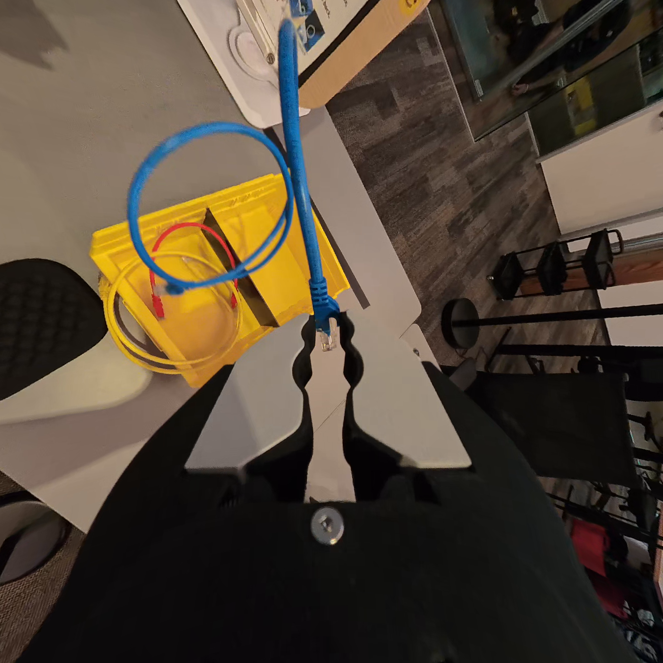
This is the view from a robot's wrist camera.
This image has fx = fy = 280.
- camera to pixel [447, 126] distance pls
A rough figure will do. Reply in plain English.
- That's 2.1 m.
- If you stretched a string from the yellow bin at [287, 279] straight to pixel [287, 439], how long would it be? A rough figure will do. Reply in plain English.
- About 0.5 m apart.
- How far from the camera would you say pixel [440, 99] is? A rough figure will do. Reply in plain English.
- It's 2.1 m away.
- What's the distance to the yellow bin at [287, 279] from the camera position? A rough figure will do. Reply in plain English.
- I'd estimate 0.5 m.
